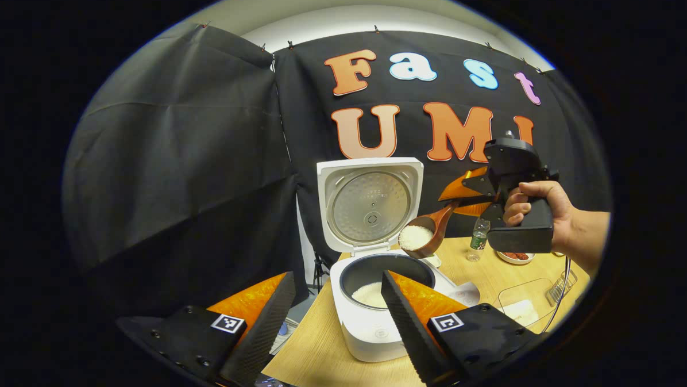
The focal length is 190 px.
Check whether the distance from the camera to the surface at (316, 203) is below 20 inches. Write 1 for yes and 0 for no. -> 0
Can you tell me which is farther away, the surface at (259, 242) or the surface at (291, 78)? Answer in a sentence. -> In this photo, of the surface at (259, 242) and the surface at (291, 78), the more distant one is the surface at (291, 78).
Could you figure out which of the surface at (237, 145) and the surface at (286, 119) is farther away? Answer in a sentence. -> Depth comparison of the surface at (237, 145) and the surface at (286, 119): the farther is the surface at (286, 119).
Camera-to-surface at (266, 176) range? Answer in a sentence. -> From where the picture was taken, the surface at (266, 176) is about 30.2 inches away.
